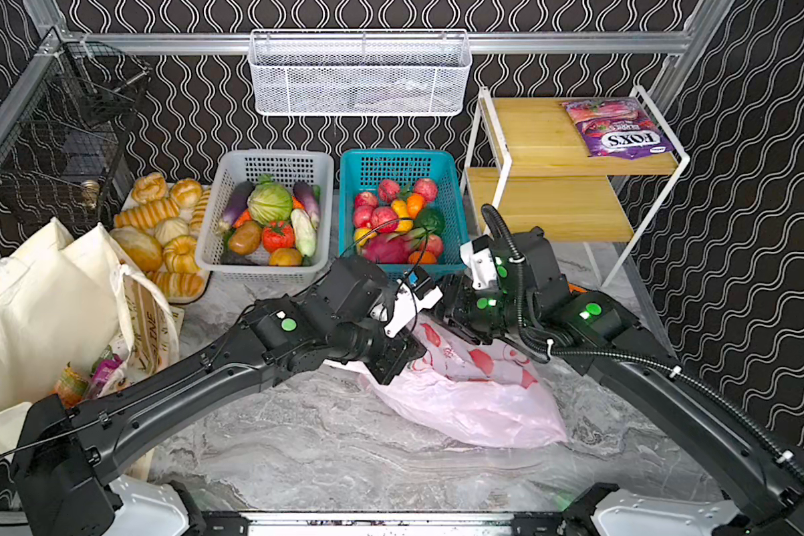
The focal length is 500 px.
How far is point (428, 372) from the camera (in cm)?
70.6
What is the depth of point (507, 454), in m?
0.847
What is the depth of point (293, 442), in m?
0.860
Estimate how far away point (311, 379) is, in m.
0.931
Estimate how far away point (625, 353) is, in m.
0.498
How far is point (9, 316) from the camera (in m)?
0.756
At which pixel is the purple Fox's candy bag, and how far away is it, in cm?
(613, 127), 82.0 cm
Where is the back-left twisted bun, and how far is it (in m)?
(148, 187), 1.185 m
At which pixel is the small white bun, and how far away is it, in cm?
(166, 229), 109.7 cm
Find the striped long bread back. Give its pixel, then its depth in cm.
(143, 216), 113.1 cm
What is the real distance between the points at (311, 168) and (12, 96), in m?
0.601
